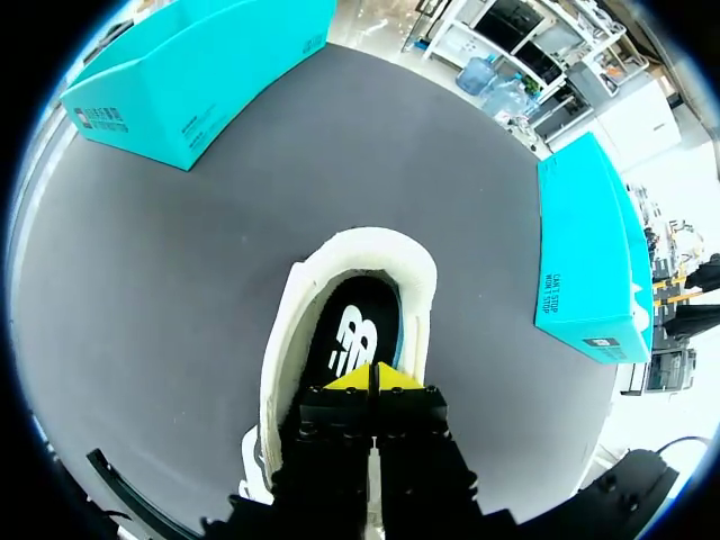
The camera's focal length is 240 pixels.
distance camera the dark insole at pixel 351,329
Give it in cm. 12.5 centimeters
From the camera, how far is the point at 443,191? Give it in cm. 23.7 centimeters
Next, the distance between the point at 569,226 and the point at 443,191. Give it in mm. 186 millimeters
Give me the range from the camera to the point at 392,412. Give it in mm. 69 millimeters
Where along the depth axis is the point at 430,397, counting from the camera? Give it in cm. 7.3 centimeters
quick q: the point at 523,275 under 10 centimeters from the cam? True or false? false
